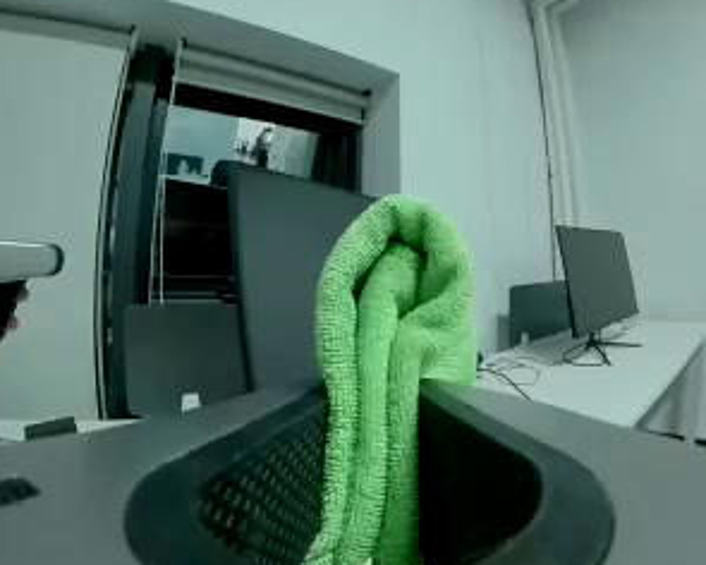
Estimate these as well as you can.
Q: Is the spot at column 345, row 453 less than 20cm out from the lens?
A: yes
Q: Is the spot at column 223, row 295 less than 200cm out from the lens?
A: yes
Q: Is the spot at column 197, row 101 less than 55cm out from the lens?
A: no
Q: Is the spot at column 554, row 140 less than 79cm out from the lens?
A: no
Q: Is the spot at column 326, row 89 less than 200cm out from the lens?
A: yes
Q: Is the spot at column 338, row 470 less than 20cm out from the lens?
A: yes
